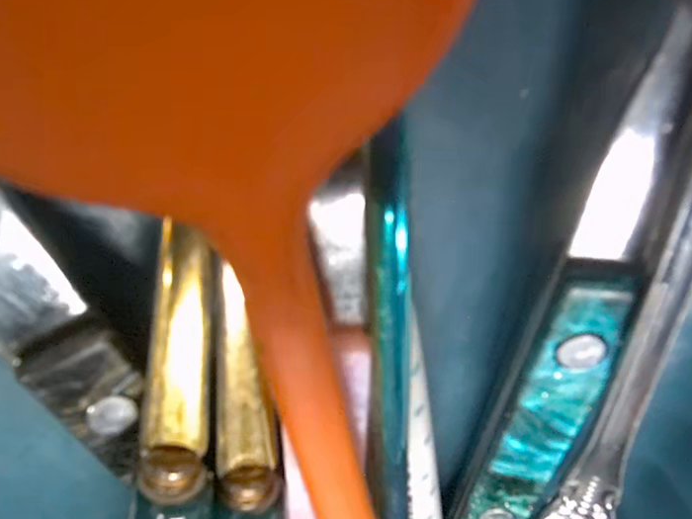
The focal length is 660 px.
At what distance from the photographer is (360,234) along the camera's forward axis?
79 mm

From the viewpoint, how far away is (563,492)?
0.123 meters

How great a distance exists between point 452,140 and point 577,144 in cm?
1.6

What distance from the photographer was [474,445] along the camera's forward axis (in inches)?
4.79

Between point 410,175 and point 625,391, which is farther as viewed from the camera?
point 625,391

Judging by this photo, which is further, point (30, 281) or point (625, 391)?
point (625, 391)

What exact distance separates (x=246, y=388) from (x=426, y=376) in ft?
0.108

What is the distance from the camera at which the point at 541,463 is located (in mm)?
109

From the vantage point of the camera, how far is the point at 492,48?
7.6 cm

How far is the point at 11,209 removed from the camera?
69 mm

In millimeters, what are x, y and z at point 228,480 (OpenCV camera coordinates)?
(-18, 32, 98)

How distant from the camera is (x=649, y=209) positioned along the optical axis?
8.1 centimetres

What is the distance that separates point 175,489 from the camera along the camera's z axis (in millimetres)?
94

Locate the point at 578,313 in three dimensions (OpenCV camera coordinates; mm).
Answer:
(32, 7, 92)

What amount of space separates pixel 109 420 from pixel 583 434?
0.244 feet

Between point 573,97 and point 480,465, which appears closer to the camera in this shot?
point 573,97

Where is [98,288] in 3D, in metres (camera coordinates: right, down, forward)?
(-0.032, 0.004, 0.083)

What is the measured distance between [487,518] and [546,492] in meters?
0.012

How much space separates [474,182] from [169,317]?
4.2 cm

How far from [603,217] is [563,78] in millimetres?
16

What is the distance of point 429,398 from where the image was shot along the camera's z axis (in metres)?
0.113
